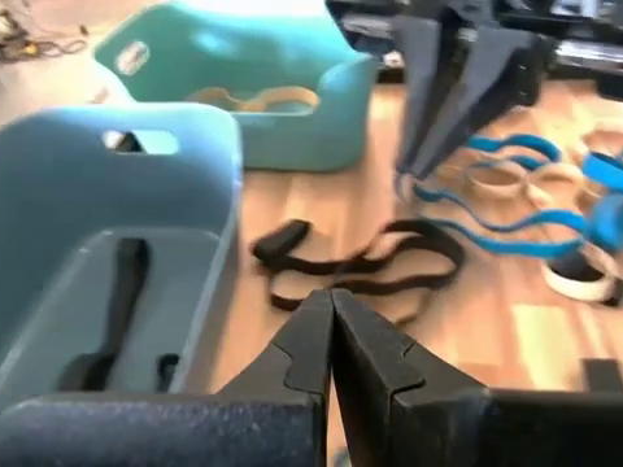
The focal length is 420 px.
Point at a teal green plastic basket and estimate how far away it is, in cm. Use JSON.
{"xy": [244, 46], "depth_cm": 51.0}
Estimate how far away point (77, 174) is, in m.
0.344
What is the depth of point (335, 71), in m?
0.332
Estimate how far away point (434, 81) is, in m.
0.218
